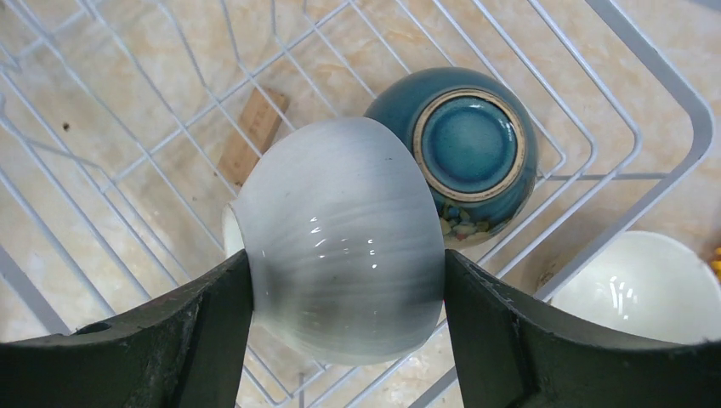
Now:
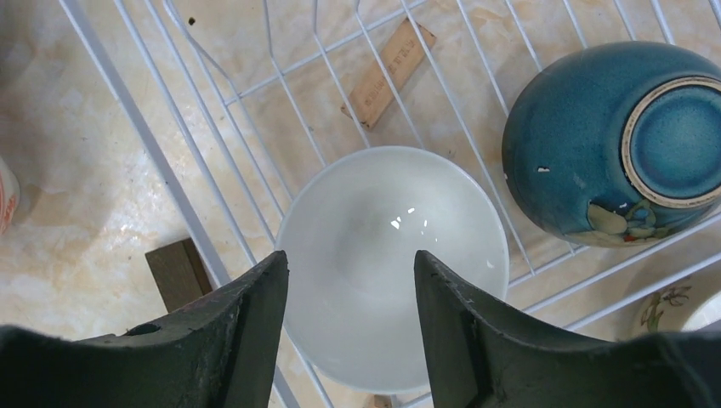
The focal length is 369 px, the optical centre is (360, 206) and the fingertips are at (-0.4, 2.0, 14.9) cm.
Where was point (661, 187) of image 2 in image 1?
[459, 185]
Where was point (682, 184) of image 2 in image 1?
[476, 179]
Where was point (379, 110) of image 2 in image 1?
[248, 170]
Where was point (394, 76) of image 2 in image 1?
[255, 136]
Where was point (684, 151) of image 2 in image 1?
[470, 152]
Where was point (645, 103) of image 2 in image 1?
[425, 116]
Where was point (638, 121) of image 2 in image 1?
[424, 133]
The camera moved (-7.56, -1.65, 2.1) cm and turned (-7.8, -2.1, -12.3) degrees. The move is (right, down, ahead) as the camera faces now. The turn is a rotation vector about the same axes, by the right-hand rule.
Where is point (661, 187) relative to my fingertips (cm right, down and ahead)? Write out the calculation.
Match in image 1: (459, 185)
Lens distortion: small
With the camera's turn undone = (459, 185) rotated by (7.8, 2.1, 12.3) degrees = (483, 158)
Parallax in x = 483 − 661 = -178 px
Pixels from centre = 483 − 360 = 123 px
Depth = (focal length × move right − pixels from centre × move ahead) / parallax = (369 × (-7.56) − 123 × 2.1) / (-178) = (-2789.64 − 258.3) / (-178) = -3047.94 / (-178) = 17.1 cm
Right of the camera ≈ 14.1 cm
Down from the camera ≈ -0.9 cm
Offset = (right, down, depth) − fingertips = (14.1, -0.9, 17.1) − (-0.4, 2.0, 14.9) = (14.5, -2.9, 2.2) cm
Between the fingers? no
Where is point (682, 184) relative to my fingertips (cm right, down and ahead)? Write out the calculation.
Match in image 1: (476, 179)
Lens distortion: small
With the camera's turn undone = (476, 179) rotated by (7.8, 2.1, 12.3) degrees = (501, 155)
Parallax in x = 501 − 682 = -181 px
Pixels from centre = 501 − 360 = 141 px
Depth = (focal length × move right − pixels from centre × move ahead) / parallax = (369 × (-7.56) − 141 × 2.1) / (-181) = (-2789.64 − 296.1) / (-181) = -3085.74 / (-181) = 17.0 cm
Right of the camera ≈ 15.0 cm
Down from the camera ≈ -1.1 cm
Offset = (right, down, depth) − fingertips = (15.0, -1.1, 17.0) − (-0.4, 2.0, 14.9) = (15.4, -3.1, 2.1) cm
Between the fingers? no
